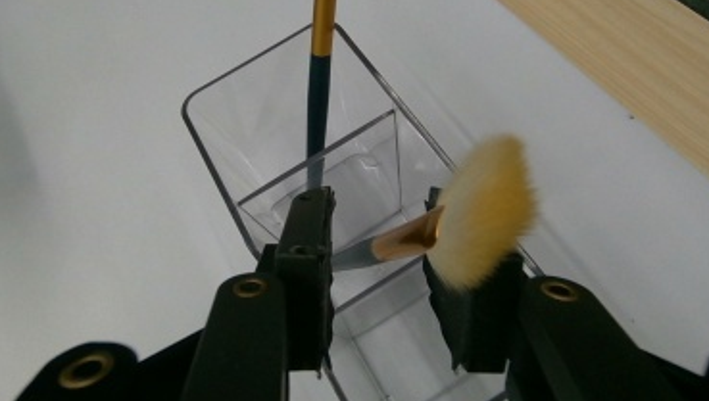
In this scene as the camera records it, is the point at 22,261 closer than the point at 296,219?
No

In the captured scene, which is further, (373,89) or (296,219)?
(373,89)

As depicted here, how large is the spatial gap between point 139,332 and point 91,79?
188 millimetres

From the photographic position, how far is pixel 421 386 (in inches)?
7.55

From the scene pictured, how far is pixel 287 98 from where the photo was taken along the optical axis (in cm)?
16.4

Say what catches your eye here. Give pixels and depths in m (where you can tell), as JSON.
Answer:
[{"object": "makeup brush", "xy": [469, 215]}, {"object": "thin dark brush", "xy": [321, 66], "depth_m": 0.146}, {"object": "clear organizer", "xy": [221, 158]}]

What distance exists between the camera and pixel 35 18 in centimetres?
31.7

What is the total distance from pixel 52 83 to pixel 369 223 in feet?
0.847

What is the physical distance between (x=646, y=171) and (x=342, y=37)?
178 millimetres

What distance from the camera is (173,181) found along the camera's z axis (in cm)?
25.0

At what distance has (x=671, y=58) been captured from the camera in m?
0.270

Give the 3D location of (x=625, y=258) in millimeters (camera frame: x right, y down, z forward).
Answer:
(129, 27, 203)

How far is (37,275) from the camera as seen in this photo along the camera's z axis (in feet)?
0.783

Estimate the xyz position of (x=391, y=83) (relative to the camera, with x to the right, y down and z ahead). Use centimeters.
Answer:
(2.2, -7.2, 25.5)

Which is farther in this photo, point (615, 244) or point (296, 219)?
point (615, 244)

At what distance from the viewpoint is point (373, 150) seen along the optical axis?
5.78 inches

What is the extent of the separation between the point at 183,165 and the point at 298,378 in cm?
14.3

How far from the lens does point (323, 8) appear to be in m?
0.134
